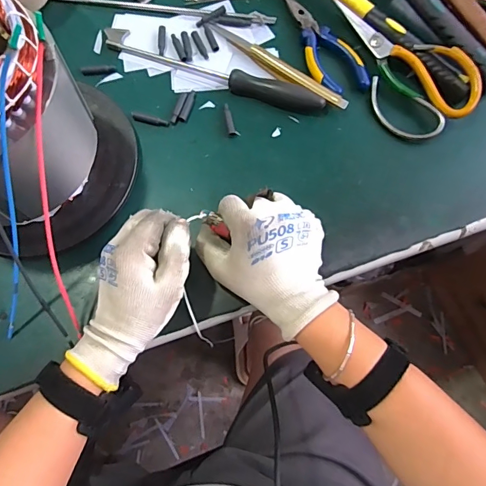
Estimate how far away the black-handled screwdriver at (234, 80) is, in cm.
45.4
